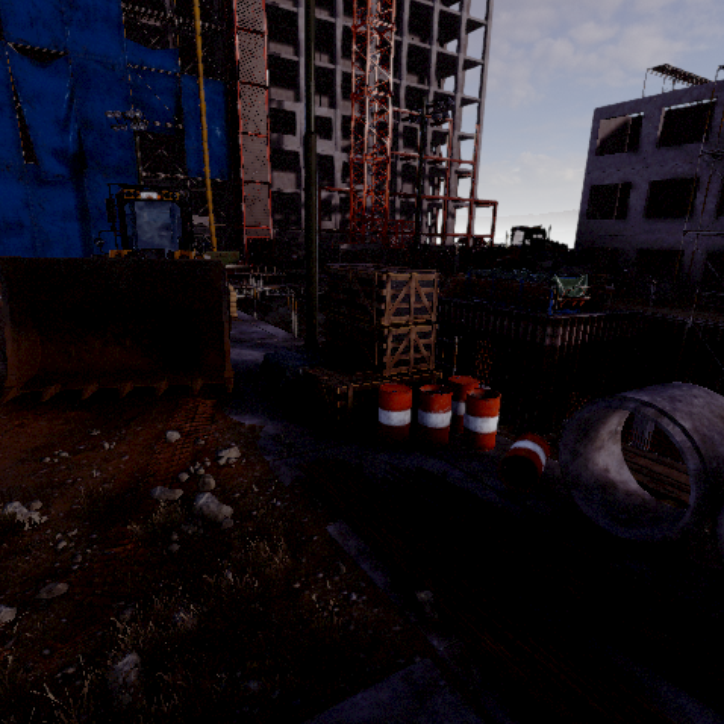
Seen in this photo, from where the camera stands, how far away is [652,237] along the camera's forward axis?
30382mm

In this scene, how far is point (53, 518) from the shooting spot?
5.66 meters

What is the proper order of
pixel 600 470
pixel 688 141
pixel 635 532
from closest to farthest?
1. pixel 635 532
2. pixel 600 470
3. pixel 688 141

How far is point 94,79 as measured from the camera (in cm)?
3909

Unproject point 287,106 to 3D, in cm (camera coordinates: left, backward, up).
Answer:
(734, -4900, 2489)

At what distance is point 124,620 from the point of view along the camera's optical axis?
4.23 m

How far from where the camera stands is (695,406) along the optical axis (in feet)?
16.9

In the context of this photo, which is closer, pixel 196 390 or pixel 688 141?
pixel 196 390

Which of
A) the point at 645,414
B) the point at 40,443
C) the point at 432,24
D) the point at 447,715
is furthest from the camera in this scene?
the point at 432,24

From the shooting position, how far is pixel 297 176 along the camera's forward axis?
55.1 metres

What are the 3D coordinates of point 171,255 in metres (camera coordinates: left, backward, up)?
(4.72, -12.22, 2.62)

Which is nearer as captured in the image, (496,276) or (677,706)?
(677,706)

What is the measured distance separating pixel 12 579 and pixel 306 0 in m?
13.1

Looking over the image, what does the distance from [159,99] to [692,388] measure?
47078 mm

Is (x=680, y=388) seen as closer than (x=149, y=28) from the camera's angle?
Yes

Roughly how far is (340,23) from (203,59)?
546 inches

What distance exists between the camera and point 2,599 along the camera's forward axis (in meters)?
4.47

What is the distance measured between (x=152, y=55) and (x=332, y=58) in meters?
21.0

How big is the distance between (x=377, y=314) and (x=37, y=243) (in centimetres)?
4120

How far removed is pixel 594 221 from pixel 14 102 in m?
42.7

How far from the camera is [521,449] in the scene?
21.8 ft

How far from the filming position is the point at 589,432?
612 cm

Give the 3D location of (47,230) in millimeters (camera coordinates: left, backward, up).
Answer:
(25151, -39502, 10367)
